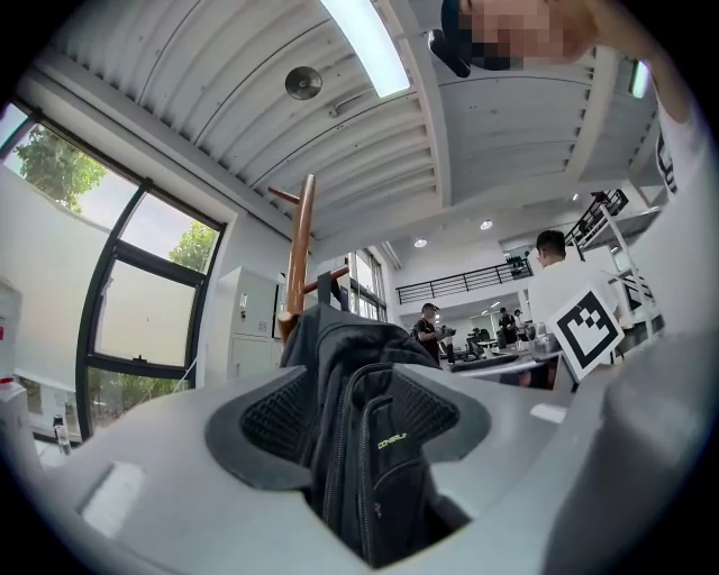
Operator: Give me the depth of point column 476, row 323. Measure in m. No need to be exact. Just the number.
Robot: 5.4
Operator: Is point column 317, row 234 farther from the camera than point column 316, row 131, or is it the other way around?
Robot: point column 317, row 234
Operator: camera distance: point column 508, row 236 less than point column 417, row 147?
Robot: No
